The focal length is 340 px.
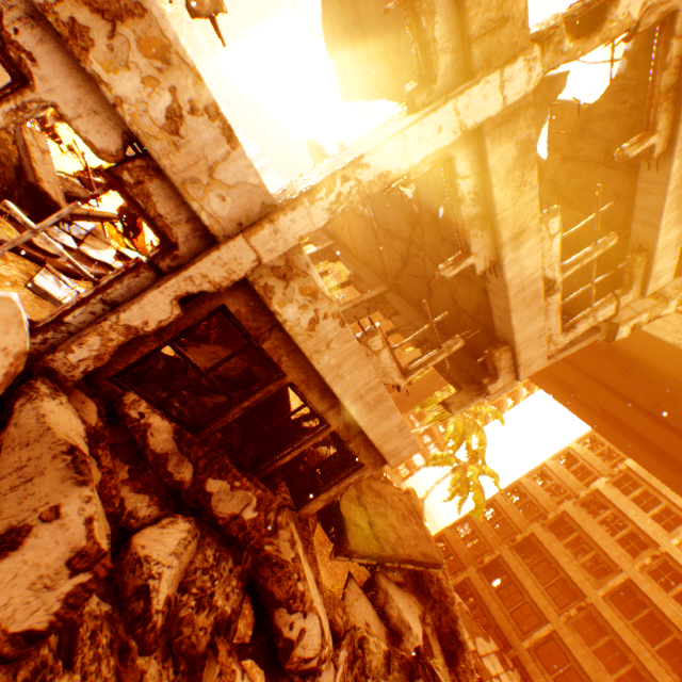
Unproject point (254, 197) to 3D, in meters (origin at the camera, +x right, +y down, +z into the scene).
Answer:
(-0.82, -1.35, 3.22)

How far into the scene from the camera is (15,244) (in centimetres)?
292

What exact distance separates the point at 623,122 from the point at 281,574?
27.5 ft

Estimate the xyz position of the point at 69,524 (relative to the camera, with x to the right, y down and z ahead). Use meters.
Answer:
(-1.86, 1.26, 2.34)

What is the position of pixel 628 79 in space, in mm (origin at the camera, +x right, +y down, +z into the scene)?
(4241, -3863, 5035)

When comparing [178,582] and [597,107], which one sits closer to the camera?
[178,582]

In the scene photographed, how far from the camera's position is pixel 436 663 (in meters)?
8.92

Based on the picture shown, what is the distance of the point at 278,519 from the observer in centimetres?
508

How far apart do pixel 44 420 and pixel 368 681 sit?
6.15 m

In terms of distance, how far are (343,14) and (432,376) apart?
78.6ft

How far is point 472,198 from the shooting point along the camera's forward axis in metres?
4.25

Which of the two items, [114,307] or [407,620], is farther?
[407,620]

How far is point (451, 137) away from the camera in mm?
3535

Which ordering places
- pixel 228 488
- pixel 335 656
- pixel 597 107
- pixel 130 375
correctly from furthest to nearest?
pixel 597 107, pixel 335 656, pixel 130 375, pixel 228 488

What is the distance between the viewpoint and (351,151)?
3.53 m

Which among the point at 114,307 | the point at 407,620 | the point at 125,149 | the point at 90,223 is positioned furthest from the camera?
the point at 407,620

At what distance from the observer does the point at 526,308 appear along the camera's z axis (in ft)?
18.3

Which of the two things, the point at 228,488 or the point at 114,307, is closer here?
the point at 114,307

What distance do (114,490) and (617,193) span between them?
8771 mm

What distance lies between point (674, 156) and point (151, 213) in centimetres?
699

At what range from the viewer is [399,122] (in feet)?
11.5

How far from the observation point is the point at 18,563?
7.50ft

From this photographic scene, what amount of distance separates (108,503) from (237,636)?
7.71 ft
